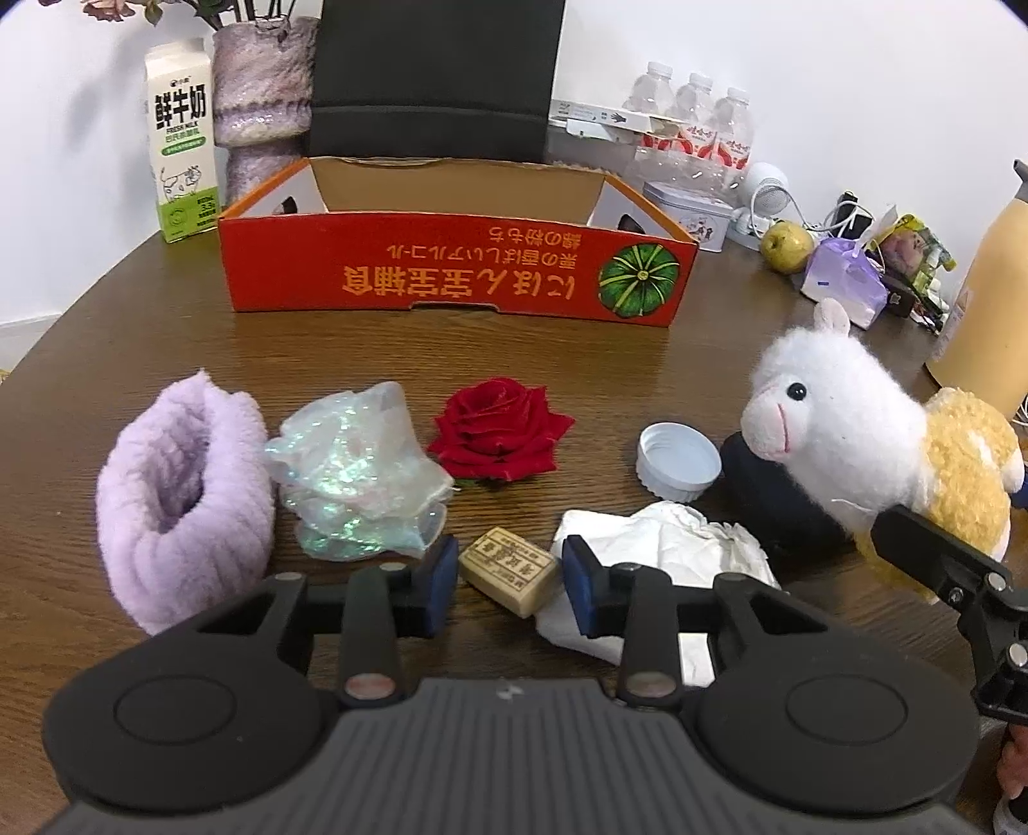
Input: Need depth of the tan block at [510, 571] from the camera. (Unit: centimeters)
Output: 14.7 cm
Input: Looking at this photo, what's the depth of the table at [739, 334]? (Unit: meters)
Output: 0.364 m
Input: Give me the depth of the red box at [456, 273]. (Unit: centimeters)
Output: 29.9 cm
